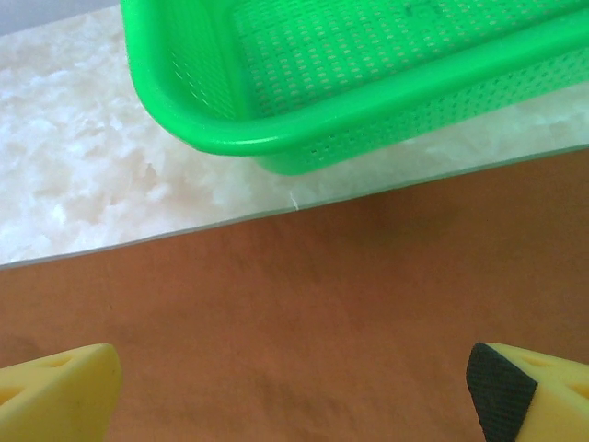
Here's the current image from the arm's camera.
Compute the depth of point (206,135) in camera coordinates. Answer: roughly 15.3 cm
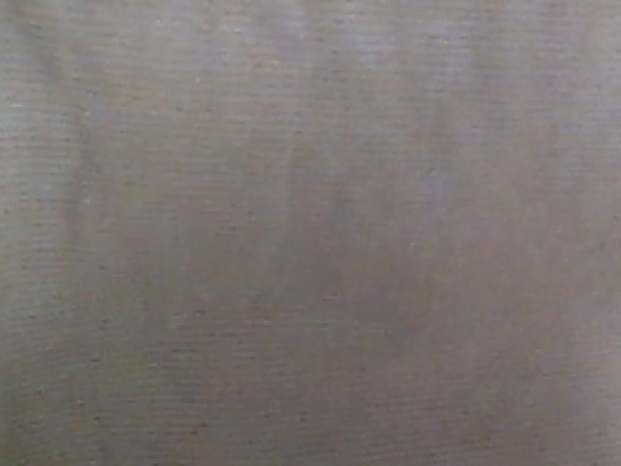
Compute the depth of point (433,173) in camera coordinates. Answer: roughly 11.7 cm
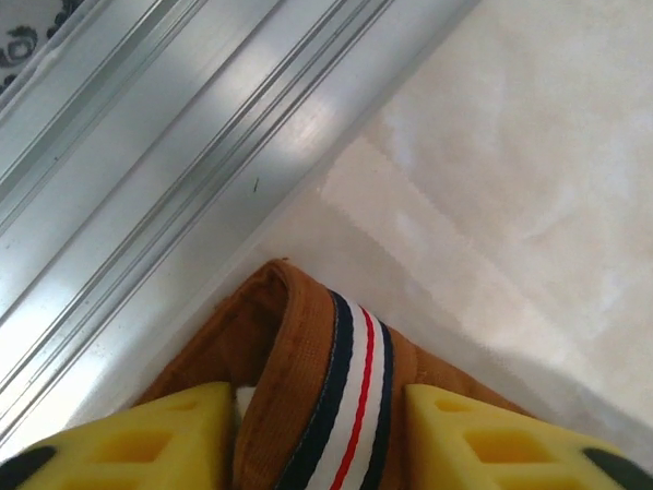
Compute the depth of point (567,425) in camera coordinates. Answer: roughly 12.0 cm
